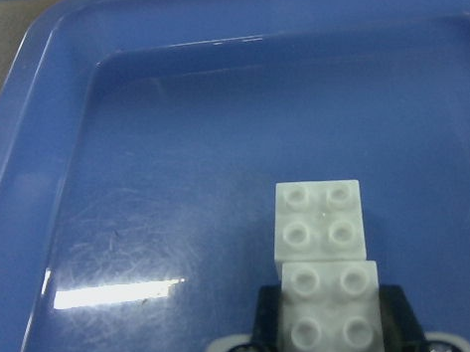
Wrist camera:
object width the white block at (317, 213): 0.031 meters.
